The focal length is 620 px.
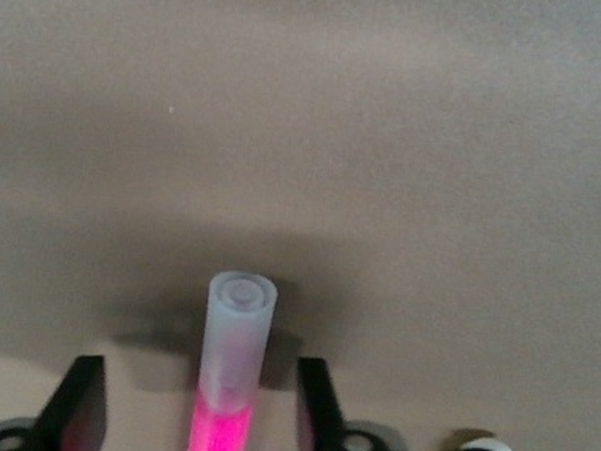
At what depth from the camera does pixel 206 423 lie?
0.539 feet

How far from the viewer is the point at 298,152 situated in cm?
12.8

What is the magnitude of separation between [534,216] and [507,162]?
16 mm

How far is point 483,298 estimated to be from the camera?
15.2 cm

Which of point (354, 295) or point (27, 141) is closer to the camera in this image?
point (27, 141)

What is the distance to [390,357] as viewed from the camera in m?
0.164

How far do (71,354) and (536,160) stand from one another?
12.4 centimetres

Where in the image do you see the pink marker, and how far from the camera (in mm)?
(221, 432), 165 mm

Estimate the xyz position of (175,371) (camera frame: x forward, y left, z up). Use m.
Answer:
(0.167, 0.034, -0.039)

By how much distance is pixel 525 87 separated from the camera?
0.121 m

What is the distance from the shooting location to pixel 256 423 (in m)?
0.179

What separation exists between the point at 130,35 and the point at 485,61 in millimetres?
67

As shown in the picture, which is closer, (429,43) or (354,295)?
(429,43)

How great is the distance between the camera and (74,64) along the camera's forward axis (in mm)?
116

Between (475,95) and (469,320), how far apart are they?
0.195 feet

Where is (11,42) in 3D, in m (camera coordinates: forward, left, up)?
(0.113, 0.056, 0.036)

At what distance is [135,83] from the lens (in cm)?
11.9

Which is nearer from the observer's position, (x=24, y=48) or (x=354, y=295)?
(x=24, y=48)
